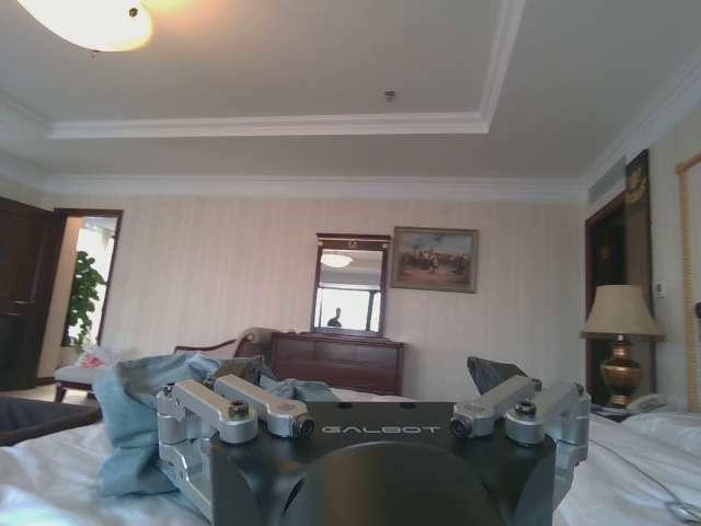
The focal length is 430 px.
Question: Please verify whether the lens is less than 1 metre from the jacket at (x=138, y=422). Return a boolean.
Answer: true

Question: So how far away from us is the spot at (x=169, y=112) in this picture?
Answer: around 3.52 metres

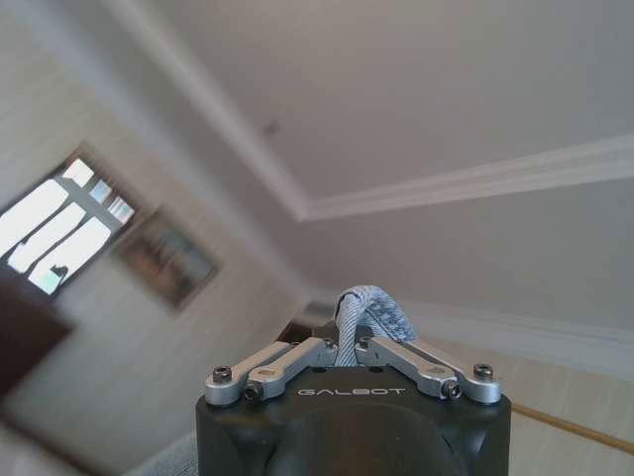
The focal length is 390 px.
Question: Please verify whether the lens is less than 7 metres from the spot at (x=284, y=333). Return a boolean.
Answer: true

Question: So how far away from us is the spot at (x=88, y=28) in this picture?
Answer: around 2.85 metres

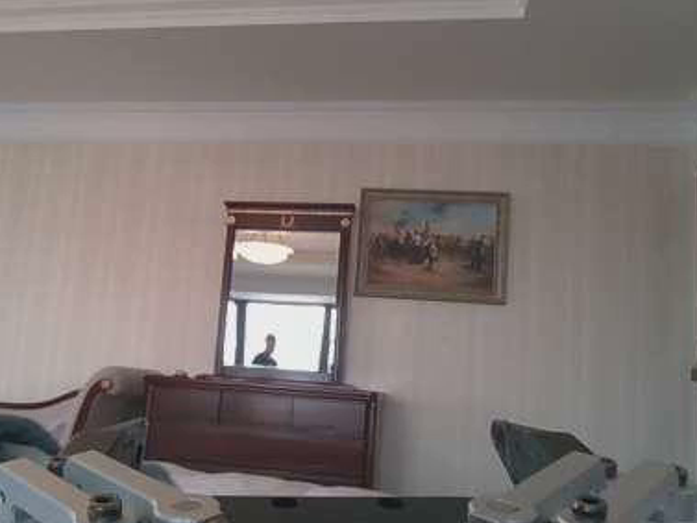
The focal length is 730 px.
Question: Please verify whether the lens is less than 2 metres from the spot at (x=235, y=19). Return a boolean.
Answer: false

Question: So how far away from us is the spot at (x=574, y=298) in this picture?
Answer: around 3.88 metres

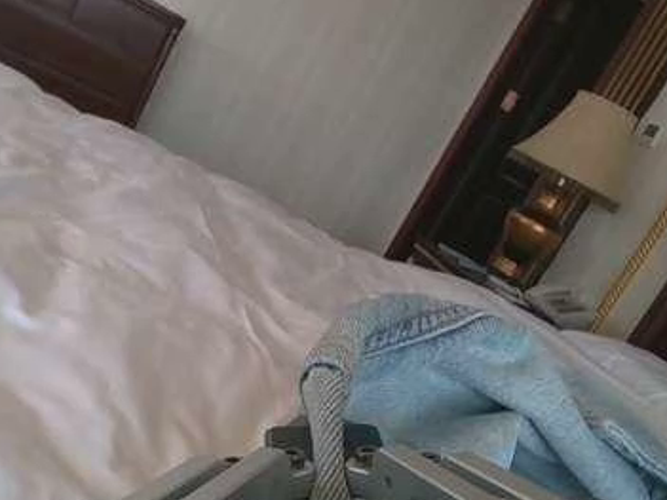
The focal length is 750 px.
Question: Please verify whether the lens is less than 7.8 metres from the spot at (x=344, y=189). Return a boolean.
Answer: true

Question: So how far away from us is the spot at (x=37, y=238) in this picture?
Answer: around 0.76 metres

